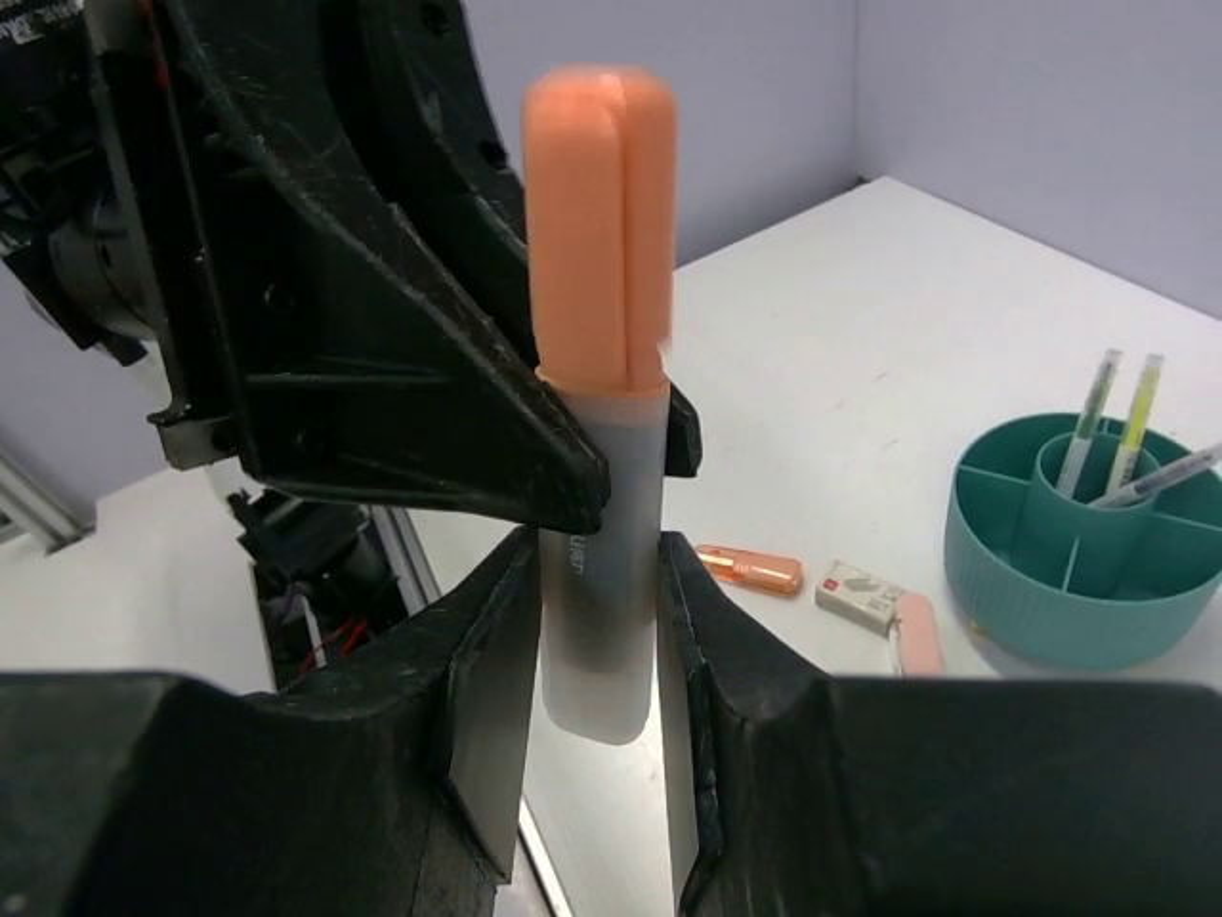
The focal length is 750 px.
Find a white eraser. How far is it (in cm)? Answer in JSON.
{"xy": [850, 593], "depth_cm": 51.0}
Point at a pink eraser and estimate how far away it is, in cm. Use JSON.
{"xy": [913, 610], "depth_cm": 46.7}
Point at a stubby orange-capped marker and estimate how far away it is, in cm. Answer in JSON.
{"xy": [596, 123], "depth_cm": 9.9}
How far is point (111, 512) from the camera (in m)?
0.750
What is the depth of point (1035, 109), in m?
0.717
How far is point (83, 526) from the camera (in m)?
0.742
